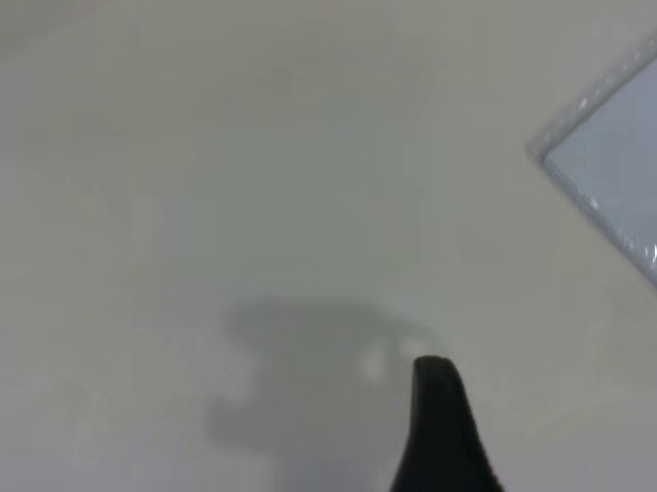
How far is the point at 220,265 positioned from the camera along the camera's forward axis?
42.4cm

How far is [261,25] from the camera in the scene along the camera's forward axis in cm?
45.0

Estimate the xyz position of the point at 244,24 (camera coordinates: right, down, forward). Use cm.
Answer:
(-6.4, -16.4, 45.0)

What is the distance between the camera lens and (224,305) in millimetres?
420

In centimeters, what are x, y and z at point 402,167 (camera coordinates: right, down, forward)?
(4.6, -6.0, 43.3)

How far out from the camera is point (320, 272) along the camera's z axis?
0.42 m

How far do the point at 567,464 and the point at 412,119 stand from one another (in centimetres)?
24.9

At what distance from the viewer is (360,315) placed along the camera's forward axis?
0.42 m

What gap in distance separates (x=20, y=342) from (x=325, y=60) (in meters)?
0.28

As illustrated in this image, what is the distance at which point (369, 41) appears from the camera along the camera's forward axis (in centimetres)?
44.7

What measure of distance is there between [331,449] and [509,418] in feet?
0.38

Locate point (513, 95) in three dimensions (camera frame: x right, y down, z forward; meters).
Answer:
(0.124, -0.110, 0.440)

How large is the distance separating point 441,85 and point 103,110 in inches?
9.32

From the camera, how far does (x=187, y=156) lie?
436mm

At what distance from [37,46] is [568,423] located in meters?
0.44

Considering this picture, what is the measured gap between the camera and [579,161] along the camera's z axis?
432mm

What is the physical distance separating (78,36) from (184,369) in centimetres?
24.7

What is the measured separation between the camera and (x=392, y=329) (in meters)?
0.42
